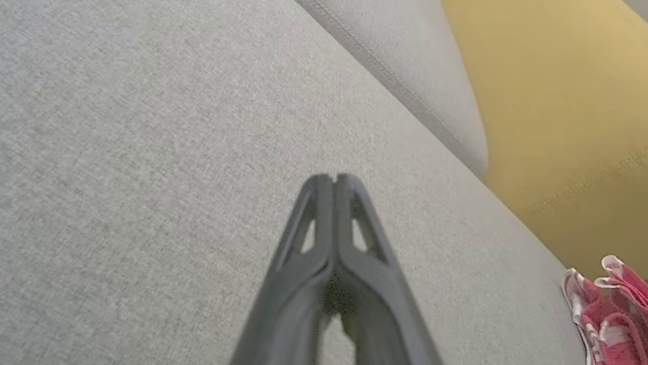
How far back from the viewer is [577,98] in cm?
82.0

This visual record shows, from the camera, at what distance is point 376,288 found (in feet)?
0.244

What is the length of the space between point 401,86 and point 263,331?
64.8 centimetres

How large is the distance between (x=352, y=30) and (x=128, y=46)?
0.450 m

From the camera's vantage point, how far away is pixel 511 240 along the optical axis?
19.02 inches

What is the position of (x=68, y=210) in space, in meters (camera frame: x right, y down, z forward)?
(-0.090, 0.010, 0.173)

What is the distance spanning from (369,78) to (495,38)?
768 mm

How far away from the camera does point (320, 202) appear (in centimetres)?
9.4

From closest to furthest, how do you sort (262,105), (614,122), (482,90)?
(262,105), (614,122), (482,90)

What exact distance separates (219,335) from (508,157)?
0.765 metres

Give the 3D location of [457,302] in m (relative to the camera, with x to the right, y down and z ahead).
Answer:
(0.089, 0.080, 0.331)

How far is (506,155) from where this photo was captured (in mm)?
863

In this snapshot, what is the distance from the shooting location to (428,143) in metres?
0.485

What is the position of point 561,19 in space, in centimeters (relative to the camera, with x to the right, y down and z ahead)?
(49.3, -33.8, 97.8)

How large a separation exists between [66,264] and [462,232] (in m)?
0.304

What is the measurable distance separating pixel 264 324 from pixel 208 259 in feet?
0.467

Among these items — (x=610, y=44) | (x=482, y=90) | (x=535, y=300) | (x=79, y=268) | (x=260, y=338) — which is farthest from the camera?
(x=482, y=90)

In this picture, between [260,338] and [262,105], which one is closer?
[260,338]

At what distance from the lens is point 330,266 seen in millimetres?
80

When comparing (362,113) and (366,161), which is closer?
(366,161)

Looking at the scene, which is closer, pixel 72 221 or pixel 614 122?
pixel 72 221

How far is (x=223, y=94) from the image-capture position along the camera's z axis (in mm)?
265

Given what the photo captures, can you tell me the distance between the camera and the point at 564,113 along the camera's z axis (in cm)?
82.2
